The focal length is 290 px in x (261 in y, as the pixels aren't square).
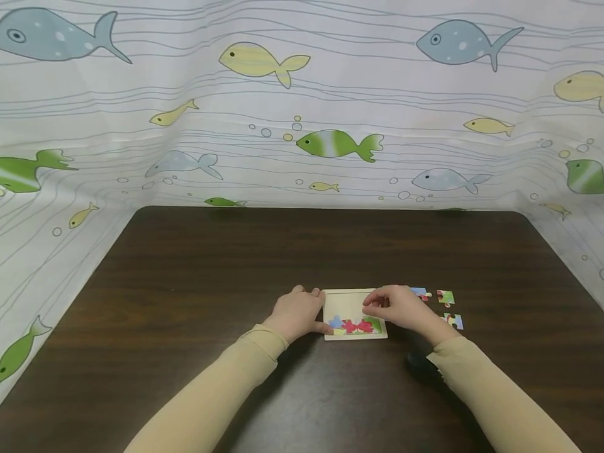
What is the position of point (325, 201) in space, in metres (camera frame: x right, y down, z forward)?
(0.060, -0.069, 0.717)

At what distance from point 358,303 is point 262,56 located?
1.642 feet

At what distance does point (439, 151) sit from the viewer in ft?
1.92

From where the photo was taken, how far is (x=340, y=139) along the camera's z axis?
1.913 feet

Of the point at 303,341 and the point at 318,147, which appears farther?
the point at 318,147

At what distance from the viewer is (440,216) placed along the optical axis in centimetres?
78.1

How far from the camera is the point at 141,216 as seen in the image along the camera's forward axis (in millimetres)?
747

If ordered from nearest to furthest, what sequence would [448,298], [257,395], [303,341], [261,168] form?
[257,395] → [303,341] → [448,298] → [261,168]

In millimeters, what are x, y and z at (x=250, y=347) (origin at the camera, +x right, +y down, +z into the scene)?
(-66, 177, 389)

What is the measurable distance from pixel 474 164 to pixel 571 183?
0.668 ft

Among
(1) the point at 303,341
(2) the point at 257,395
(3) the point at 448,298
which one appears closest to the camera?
(2) the point at 257,395

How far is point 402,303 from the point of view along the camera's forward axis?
44.9cm

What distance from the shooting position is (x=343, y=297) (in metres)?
0.56

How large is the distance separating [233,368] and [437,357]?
280 millimetres

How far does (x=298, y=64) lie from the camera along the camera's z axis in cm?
47.5

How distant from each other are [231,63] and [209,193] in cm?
33.1

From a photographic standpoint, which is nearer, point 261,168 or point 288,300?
point 288,300

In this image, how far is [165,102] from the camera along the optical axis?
0.51 metres

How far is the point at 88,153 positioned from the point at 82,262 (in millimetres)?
228

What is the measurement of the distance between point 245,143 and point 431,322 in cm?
49.8

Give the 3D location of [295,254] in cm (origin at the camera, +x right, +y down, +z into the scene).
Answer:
(-1.3, 6.8, 65.0)

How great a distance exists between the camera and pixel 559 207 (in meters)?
0.63

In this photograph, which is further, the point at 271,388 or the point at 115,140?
the point at 115,140
